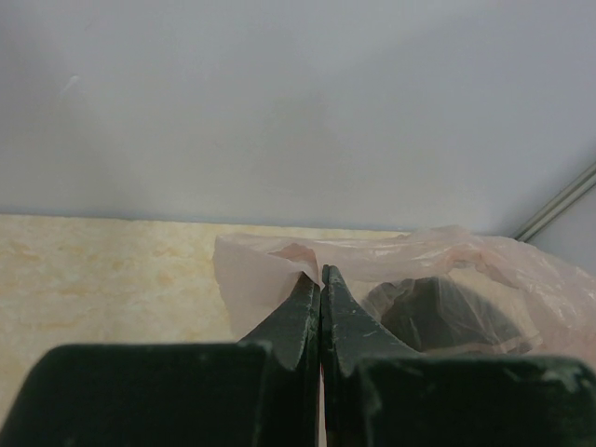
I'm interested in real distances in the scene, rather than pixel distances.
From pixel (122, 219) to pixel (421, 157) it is 20.6 in.
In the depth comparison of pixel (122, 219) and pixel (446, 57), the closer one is pixel (446, 57).
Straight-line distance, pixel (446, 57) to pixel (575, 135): 14.4 in.
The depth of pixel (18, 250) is 23.9 in.
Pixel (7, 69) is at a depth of 18.6 in.
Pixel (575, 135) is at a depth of 28.3 in.
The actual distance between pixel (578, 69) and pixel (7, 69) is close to 30.8 in.
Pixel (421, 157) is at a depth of 27.6 in.
